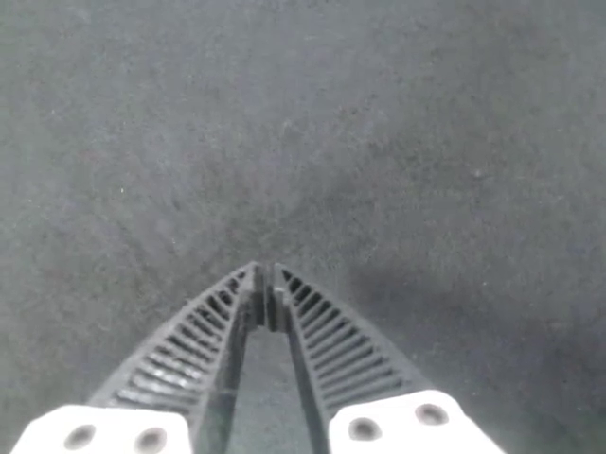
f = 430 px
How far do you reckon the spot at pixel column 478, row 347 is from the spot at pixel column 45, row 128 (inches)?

The straight-line distance between the spot at pixel column 478, row 347 and the spot at pixel column 45, row 128 is 7.6 inches.

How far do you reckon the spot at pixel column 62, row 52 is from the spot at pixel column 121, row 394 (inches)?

The straight-line distance between the spot at pixel column 62, row 52 and the spot at pixel column 121, row 394 is 6.6 inches.

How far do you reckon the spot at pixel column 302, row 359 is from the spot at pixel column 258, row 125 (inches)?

The straight-line distance between the spot at pixel column 302, row 359 and the spot at pixel column 258, row 125 is 4.0 inches.

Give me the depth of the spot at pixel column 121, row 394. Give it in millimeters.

The spot at pixel column 121, row 394 sits 82 millimeters from the camera.

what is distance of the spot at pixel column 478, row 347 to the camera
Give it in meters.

Along the camera's viewing axis, the spot at pixel column 478, row 347 is 0.146 meters out.

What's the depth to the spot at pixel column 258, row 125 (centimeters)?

Looking through the camera, the spot at pixel column 258, row 125 is about 17.1 centimeters away.

